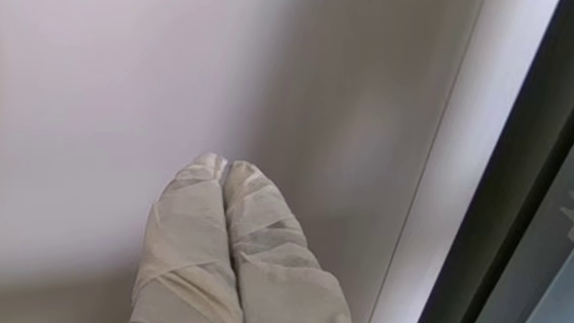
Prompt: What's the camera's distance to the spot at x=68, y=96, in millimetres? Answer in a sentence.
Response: The spot at x=68, y=96 has a depth from the camera of 375 mm.

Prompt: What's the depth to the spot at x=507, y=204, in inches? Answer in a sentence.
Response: The estimated depth of the spot at x=507, y=204 from the camera is 25.6 in.

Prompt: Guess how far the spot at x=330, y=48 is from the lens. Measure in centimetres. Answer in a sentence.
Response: The estimated depth of the spot at x=330, y=48 from the camera is 44.5 cm.

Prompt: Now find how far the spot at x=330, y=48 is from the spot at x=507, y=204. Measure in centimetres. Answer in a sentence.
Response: The straight-line distance between the spot at x=507, y=204 and the spot at x=330, y=48 is 28.9 cm.

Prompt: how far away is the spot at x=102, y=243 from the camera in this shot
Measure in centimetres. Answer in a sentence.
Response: The spot at x=102, y=243 has a depth from the camera of 46.1 cm.

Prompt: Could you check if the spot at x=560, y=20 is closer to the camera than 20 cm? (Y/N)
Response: N

